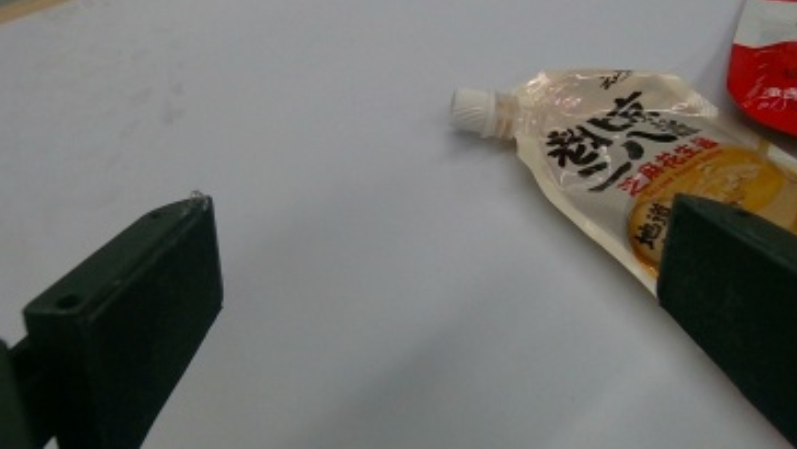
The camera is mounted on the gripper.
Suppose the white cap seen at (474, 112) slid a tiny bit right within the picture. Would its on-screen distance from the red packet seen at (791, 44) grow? no
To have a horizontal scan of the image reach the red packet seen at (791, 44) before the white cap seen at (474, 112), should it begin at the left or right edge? right
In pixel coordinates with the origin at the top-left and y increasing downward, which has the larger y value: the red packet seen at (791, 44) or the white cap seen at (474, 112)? the white cap
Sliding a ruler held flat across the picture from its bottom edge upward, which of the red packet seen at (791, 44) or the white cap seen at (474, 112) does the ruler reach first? the white cap
